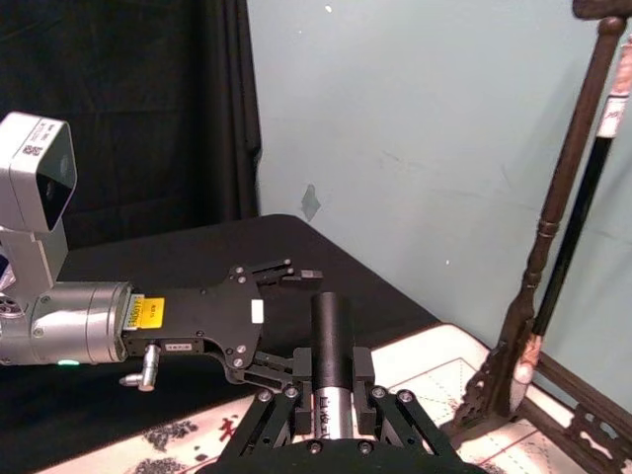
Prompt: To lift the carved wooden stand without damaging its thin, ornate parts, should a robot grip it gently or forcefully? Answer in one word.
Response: Gently

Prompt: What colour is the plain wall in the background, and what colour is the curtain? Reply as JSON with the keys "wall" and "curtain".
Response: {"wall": "light blue", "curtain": "black"}

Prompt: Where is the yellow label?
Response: On the robot arm at left

Prompt: I'm trying to tell which is farther from the camera, the point at (x=352, y=206) or the spot at (x=331, y=341). Reply in plain English.
Response: In this photo, of the point at (x=352, y=206) and the spot at (x=331, y=341), the more distant one is the point at (x=352, y=206).

